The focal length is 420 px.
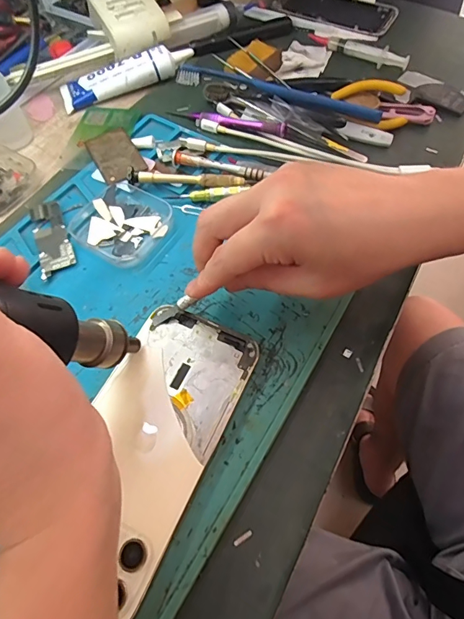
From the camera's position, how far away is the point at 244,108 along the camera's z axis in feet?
1.305

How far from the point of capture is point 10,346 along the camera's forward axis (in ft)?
0.479

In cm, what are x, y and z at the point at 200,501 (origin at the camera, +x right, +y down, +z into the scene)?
(-1.6, 10.3, 24.0)

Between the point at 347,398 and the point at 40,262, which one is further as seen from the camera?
the point at 40,262

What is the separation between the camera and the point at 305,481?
24.2 cm

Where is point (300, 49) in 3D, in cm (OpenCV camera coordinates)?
(7.6, -28.6, 44.2)

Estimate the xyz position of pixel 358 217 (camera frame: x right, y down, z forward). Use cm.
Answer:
(6.5, -4.7, 20.8)

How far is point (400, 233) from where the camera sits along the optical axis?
0.690 feet

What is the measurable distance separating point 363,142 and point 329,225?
8.19 inches

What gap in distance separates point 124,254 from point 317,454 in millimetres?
193

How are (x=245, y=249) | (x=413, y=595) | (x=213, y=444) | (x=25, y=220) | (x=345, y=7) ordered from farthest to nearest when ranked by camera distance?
1. (x=345, y=7)
2. (x=413, y=595)
3. (x=25, y=220)
4. (x=213, y=444)
5. (x=245, y=249)

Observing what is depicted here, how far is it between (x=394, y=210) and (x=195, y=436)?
166 millimetres

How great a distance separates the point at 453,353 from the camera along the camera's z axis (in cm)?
53.1

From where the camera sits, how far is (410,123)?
37.5 cm

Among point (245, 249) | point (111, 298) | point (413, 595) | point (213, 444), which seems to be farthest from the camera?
point (413, 595)

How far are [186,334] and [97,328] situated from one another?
6.3 centimetres

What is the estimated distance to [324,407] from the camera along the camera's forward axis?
0.262m

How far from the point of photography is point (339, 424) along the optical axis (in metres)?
0.256

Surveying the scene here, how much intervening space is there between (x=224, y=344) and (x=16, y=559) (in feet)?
0.503

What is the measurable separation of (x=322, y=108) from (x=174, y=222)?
0.172 m

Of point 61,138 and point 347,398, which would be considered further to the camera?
point 61,138

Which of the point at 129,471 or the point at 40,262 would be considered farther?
the point at 40,262

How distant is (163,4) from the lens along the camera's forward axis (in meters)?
0.481
